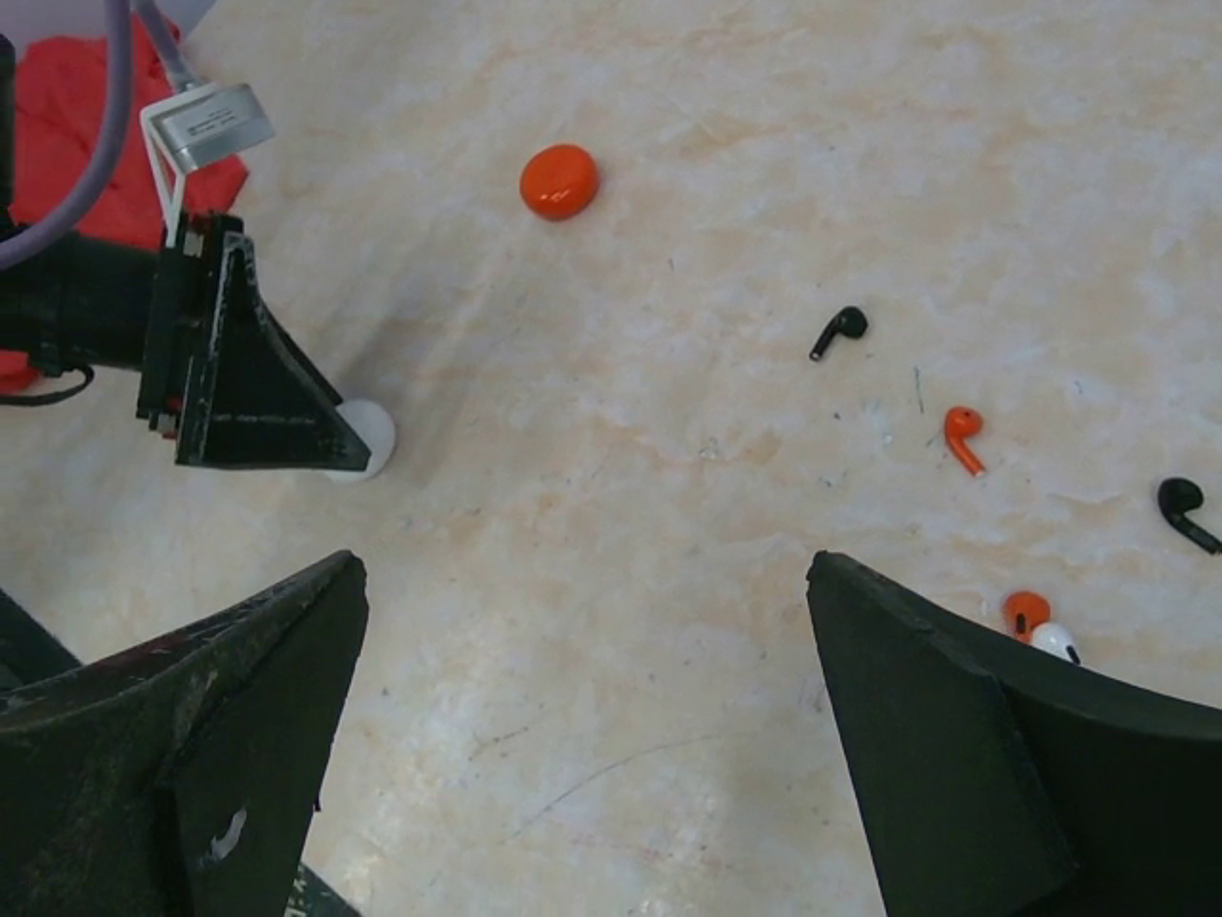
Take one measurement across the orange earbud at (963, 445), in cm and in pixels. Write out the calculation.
Real size: about 2.6 cm
Edges: (962, 407), (964, 466)
Size in the image = sqrt((964 - 962)^2 + (466 - 407)^2) = 59 px
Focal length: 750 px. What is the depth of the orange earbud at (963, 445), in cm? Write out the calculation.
Depth = focal length * real size / size in the image = 750 * 2.6 / 59 = 33.1 cm
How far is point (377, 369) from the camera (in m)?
0.461
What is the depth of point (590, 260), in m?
0.441
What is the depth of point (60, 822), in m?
0.064
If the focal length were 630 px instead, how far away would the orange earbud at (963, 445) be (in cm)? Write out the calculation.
Depth = focal length * real size / size in the image = 630 * 2.6 / 59 = 27.8 cm
